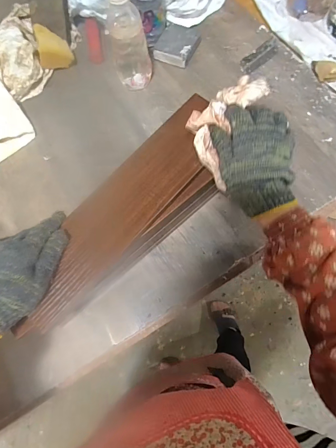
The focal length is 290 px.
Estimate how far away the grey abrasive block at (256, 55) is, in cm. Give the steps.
Edges: (241, 70), (276, 43)
Actual size ≈ 8.6 cm
Size in the image = sqrt((276 - 241)^2 + (70 - 43)^2) = 44 px
Depth = focal length * actual size / size in the image = 290 * 8.6 / 44 = 56.7 cm
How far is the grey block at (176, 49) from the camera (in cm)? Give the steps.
Edges: (192, 28), (170, 64)
Actual size ≈ 8.3 cm
Size in the image = sqrt((192 - 170)^2 + (64 - 28)^2) = 42 px
Depth = focal length * actual size / size in the image = 290 * 8.3 / 42 = 57.3 cm
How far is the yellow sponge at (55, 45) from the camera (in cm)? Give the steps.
Edges: (44, 26), (44, 68)
Actual size ≈ 7.9 cm
Size in the image = 68 - 26 = 42 px
Depth = focal length * actual size / size in the image = 290 * 7.9 / 42 = 54.5 cm
